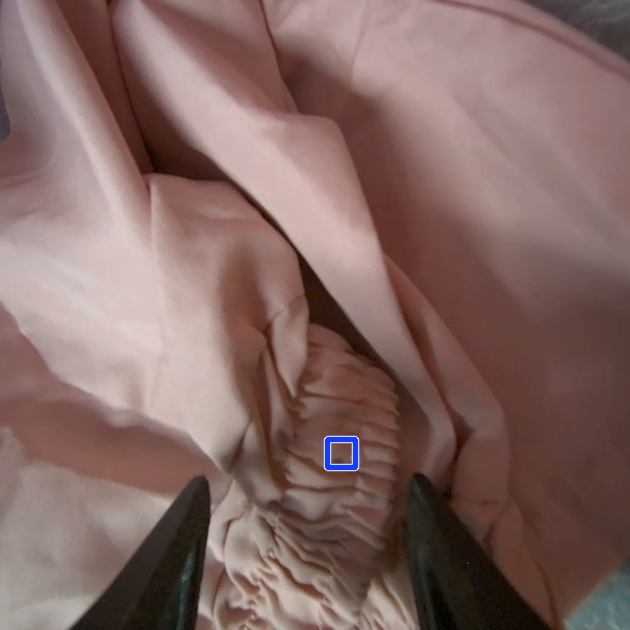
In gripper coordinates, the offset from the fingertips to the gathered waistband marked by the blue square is 1 centimetre right, 1 centimetre up and 1 centimetre forward.
